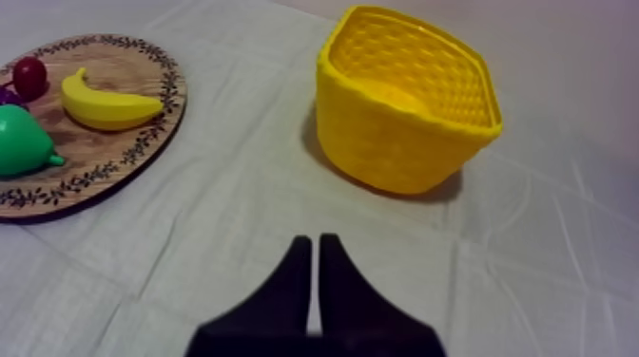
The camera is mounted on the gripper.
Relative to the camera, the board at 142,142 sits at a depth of 0.31m.
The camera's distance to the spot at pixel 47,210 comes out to 0.24m.
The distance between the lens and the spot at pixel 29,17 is 0.42m.
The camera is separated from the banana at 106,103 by 0.30m.
